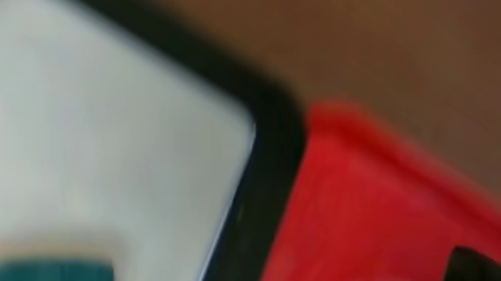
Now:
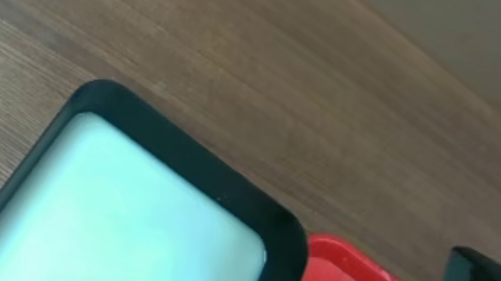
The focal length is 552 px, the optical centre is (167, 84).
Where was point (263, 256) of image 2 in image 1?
[251, 133]
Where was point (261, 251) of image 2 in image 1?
[249, 126]
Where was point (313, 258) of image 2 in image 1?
[317, 133]
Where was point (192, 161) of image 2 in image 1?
[152, 19]
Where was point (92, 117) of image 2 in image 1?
out of view
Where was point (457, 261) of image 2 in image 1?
on the gripper
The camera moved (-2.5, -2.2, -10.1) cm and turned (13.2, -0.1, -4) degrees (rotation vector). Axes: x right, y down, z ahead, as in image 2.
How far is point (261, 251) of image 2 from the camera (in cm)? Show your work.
Same point in image 1: (249, 126)
Lens distortion: small
Corrected for the turn = (249, 126) rotated by (-13.2, 0.1, 4) degrees = (246, 265)
Disparity in x = 246 − 261 = -15 px
Pixels from centre = 246 − 167 = 79 px
Depth = (focal length × move right − pixels from centre × move ahead) ÷ disparity = (552 × (-2.5) − 79 × (-10.1)) ÷ (-15) = (-1380 − (-797.9)) ÷ (-15) = -582.1 ÷ (-15) = 38.8 cm
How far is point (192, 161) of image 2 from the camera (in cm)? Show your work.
Same point in image 1: (152, 19)
Lens distortion: small
Corrected for the turn = (152, 19) rotated by (-13.2, 0.1, 4) degrees = (153, 146)
Disparity in x = 153 − 192 = -39 px
Pixels from centre = 153 − 167 = -14 px
Depth = (focal length × move right − pixels from centre × move ahead) ÷ disparity = (552 × (-2.5) − (-14) × (-10.1)) ÷ (-39) = (-1380 − 141.4) ÷ (-39) = -1521.4 ÷ (-39) = 39.0 cm
